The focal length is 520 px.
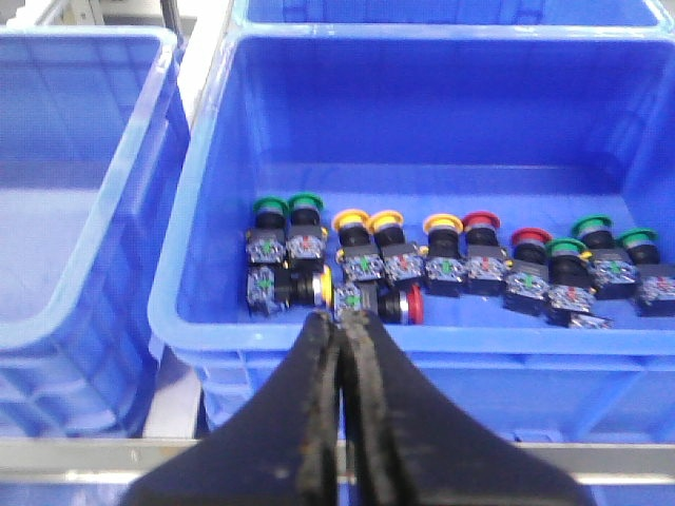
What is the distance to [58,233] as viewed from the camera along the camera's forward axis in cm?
52.1

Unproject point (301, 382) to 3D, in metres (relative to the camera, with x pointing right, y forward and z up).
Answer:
(-0.006, 0.082, -0.024)

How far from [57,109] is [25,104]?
0.100 feet

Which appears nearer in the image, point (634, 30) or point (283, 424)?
point (283, 424)

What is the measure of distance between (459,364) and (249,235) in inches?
9.99

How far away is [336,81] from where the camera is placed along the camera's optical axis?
0.505m

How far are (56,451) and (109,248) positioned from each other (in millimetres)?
156

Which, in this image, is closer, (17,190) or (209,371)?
(209,371)

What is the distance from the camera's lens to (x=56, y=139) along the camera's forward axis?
1.838 ft

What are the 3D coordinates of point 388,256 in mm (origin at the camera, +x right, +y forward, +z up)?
(46, 473, -23)

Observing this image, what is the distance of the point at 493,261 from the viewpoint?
47.4 centimetres

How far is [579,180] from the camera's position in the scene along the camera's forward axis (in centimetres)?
57.8

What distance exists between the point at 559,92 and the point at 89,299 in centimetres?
45.7

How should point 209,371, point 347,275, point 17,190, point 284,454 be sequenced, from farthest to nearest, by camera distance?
1. point 17,190
2. point 347,275
3. point 209,371
4. point 284,454

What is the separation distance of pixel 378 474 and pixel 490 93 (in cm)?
50.8

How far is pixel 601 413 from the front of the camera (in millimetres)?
350

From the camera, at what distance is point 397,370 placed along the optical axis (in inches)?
3.36

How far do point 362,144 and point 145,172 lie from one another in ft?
0.830

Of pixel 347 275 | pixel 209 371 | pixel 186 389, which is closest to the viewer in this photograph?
pixel 209 371

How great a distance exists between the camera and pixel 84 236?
1.053ft

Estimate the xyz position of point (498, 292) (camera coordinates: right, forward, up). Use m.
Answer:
(0.147, 0.478, -0.056)

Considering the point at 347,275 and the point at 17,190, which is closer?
the point at 347,275

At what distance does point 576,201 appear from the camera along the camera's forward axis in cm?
55.9
